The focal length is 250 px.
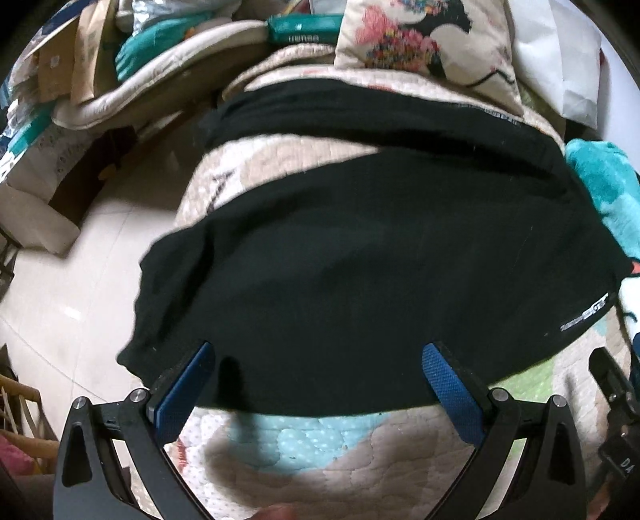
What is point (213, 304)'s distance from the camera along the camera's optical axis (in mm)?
134

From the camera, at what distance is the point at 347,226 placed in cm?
15.3

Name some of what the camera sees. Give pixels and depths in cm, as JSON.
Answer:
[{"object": "black pants", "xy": [360, 256], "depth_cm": 14.2}]

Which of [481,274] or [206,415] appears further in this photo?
[481,274]

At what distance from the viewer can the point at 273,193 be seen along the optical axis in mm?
162

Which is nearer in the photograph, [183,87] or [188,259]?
[188,259]

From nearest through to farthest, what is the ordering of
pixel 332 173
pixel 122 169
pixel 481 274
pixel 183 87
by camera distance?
1. pixel 481 274
2. pixel 332 173
3. pixel 183 87
4. pixel 122 169

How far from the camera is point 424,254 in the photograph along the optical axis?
0.144 meters

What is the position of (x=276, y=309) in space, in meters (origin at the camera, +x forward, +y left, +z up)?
(0.131, 0.023, -0.022)

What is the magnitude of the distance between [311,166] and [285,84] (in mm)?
179

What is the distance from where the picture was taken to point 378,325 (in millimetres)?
125

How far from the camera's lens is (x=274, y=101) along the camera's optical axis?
242mm

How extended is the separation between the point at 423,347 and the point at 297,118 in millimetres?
225

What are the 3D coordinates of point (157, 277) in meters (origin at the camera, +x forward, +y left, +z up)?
(0.139, 0.108, -0.006)

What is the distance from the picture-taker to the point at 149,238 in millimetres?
586

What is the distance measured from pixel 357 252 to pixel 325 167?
3.05 inches

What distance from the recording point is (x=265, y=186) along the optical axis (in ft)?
0.551

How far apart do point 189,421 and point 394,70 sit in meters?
0.515
